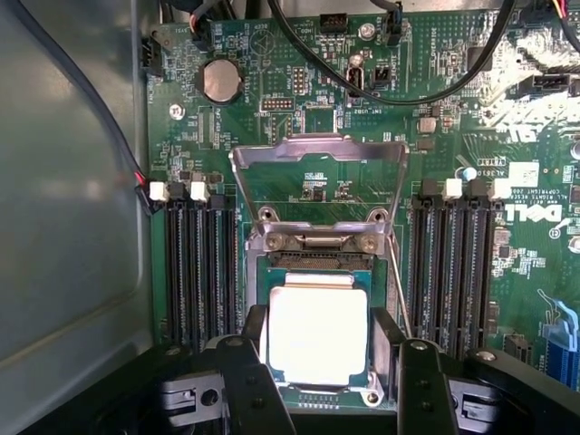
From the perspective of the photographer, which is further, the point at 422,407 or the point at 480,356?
the point at 480,356

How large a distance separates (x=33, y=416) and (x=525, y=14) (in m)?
0.255

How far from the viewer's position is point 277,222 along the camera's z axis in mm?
177

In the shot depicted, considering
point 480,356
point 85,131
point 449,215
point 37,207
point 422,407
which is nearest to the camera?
point 422,407

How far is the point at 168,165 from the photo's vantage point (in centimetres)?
18.9

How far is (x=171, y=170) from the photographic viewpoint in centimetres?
18.9

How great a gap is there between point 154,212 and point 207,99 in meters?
0.064

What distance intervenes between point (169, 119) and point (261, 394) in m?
0.151

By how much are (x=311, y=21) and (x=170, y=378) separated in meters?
0.166

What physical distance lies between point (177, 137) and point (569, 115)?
0.190 metres

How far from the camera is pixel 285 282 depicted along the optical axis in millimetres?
153

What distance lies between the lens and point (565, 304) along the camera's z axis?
0.520 feet

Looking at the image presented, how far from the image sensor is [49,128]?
0.125 metres

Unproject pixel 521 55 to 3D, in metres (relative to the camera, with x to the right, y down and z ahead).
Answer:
(0.108, -0.077, 0.164)

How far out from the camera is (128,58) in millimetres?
172

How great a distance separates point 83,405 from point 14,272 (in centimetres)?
5.9

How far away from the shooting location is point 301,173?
18.1 centimetres

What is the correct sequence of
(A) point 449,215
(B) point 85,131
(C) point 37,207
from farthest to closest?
1. (A) point 449,215
2. (B) point 85,131
3. (C) point 37,207

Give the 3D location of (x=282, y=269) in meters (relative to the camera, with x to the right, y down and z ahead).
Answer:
(-0.003, 0.021, 0.156)

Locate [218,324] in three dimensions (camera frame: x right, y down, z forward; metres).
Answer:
(-0.038, 0.056, 0.193)

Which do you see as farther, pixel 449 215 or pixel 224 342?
pixel 449 215

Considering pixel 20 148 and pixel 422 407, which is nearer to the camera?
pixel 422 407

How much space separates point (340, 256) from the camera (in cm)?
17.7
